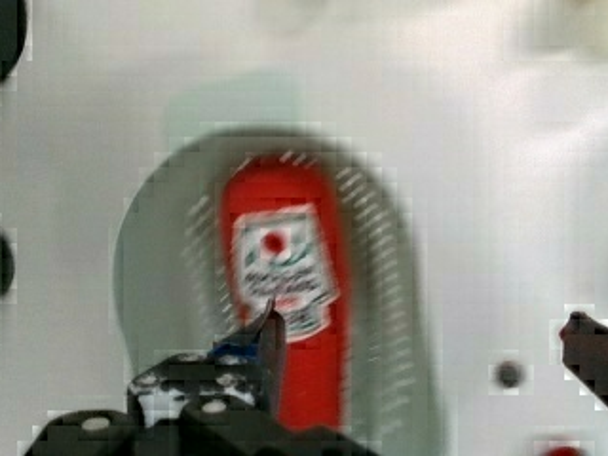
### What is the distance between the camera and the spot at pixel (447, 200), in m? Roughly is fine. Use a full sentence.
The distance between the camera and the spot at pixel (447, 200) comes out to 0.35 meters.

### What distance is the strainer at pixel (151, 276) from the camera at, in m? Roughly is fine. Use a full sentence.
The strainer at pixel (151, 276) has a depth from the camera of 0.33 meters.

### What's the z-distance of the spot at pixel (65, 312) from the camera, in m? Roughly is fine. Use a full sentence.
The distance from the camera to the spot at pixel (65, 312) is 0.33 meters.

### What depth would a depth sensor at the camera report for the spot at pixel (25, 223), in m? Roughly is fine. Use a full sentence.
The range from the camera to the spot at pixel (25, 223) is 0.33 meters.

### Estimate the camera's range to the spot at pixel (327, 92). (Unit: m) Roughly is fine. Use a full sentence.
The camera is separated from the spot at pixel (327, 92) by 0.35 meters.

